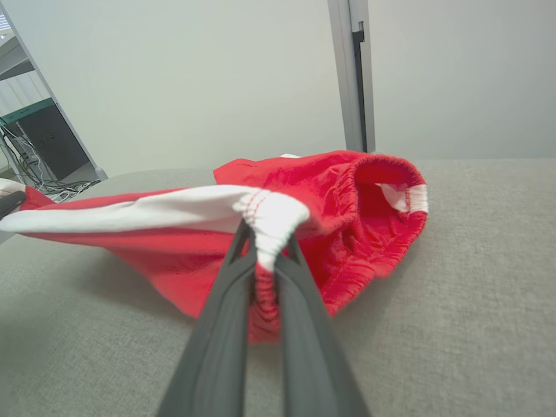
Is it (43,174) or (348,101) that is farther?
(43,174)

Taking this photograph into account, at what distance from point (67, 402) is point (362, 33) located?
2.116 ft

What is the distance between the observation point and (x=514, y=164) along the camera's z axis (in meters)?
0.304

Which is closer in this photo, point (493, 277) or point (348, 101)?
point (493, 277)

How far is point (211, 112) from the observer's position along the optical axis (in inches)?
29.55

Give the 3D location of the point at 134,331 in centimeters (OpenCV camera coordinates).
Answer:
(-10.9, 9.3, 21.1)

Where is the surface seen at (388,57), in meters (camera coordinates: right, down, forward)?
(0.204, -0.281, 0.527)

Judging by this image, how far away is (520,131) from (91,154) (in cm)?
130.9

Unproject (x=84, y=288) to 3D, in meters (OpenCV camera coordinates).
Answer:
(-0.188, 0.077, 0.267)

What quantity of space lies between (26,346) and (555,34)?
76.7cm

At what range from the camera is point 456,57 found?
1.598ft

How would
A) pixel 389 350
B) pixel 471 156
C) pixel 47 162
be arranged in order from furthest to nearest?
pixel 47 162
pixel 471 156
pixel 389 350

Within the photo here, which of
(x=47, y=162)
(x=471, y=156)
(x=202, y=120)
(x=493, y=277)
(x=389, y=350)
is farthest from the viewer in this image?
(x=47, y=162)

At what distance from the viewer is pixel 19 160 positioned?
159.9 cm

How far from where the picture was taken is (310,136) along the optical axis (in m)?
0.683

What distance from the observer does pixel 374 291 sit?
19.2cm

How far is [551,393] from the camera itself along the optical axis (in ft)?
0.418

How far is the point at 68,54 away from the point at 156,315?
994mm

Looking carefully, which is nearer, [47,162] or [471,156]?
[471,156]

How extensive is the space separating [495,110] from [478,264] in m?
0.458

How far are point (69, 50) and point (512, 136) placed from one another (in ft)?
3.809

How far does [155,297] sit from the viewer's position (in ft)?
0.765

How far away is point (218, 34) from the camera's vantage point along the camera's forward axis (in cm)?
62.3
